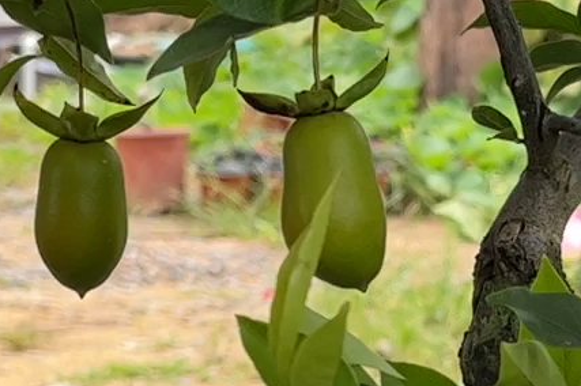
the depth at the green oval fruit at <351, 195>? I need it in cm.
75.2 cm
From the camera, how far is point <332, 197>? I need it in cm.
73.9 cm
